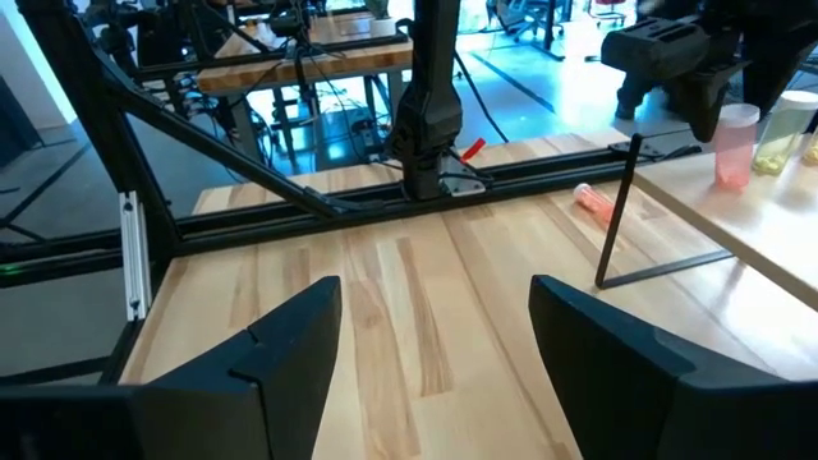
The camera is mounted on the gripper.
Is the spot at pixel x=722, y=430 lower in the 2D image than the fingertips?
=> Yes
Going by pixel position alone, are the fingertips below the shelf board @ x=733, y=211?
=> Yes
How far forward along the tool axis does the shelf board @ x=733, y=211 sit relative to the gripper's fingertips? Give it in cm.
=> Roughly 19.4 centimeters
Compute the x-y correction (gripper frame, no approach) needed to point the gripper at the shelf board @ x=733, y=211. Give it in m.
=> 0.232 meters right, then 0.041 meters down
